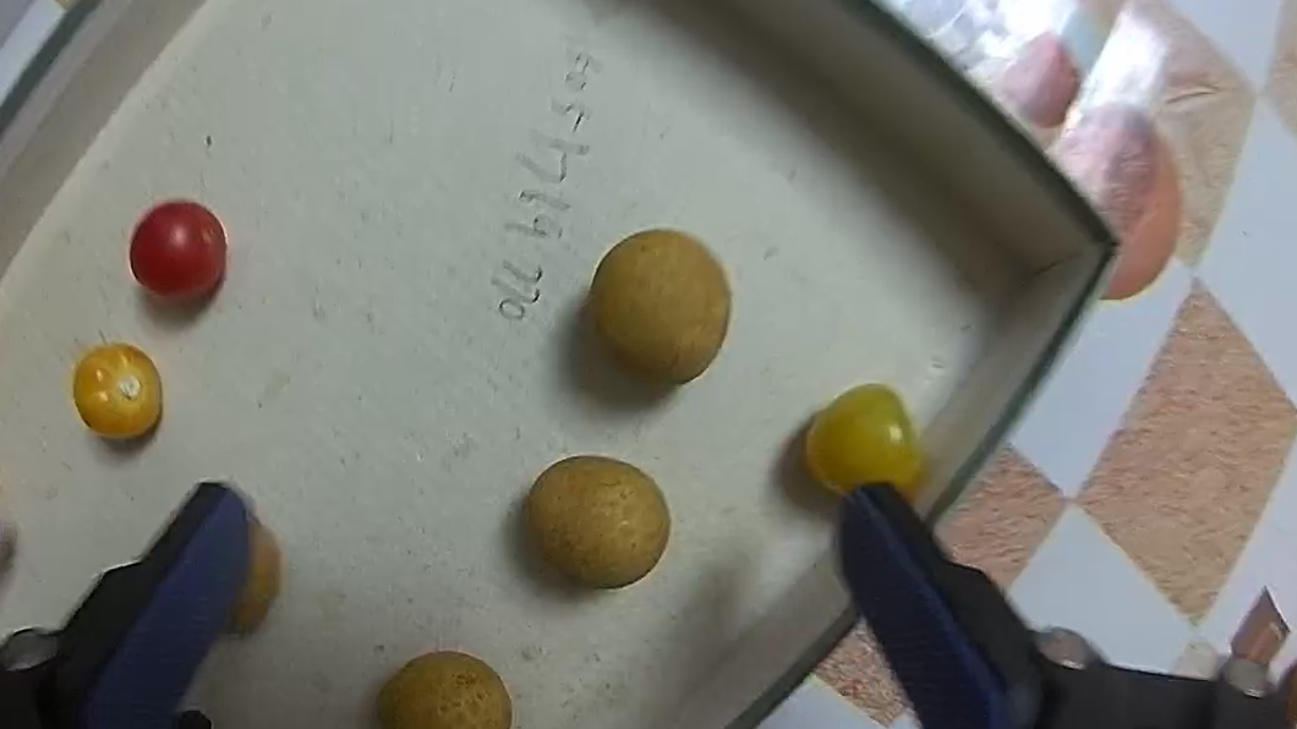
**Question:** What's the camera depth reading for the yellow tomato seen at column 116, row 384?
**Answer:** 150 millimeters.

**Question:** What's the camera depth reading for the red cherry tomato seen at column 178, row 251?
**Answer:** 150 millimeters.

**Question:** What's the camera depth reading for the tan round fruit seen at column 598, row 516?
**Answer:** 128 millimeters.

**Question:** Quick check: width of the tan round fruit seen at column 598, row 516?
**Answer:** 27 millimeters.

**Question:** Report the point-to-point distance between the red cherry tomato seen at column 178, row 251 and the yellow tomato seen at column 116, row 384.
**Answer:** 34 millimeters.

